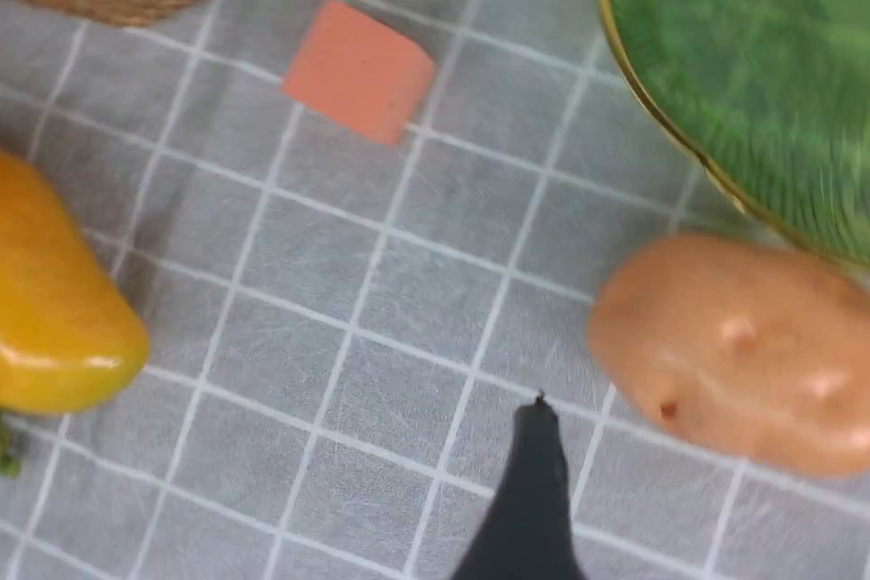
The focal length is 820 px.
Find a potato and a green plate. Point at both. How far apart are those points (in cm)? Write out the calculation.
Potato: pixel (751, 349), depth ≈ 22.7 cm
Green plate: pixel (808, 38), depth ≈ 28.7 cm
Difference across the image ≈ 11.1 cm
Depth difference = 28.7 − 22.7 = 6.0 cm
Total distance = √(difference across the image² + depth difference²) = √(11.1² + 6.0²) = 12.6 cm
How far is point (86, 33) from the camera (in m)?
0.34
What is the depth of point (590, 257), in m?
0.30
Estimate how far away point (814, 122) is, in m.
0.28
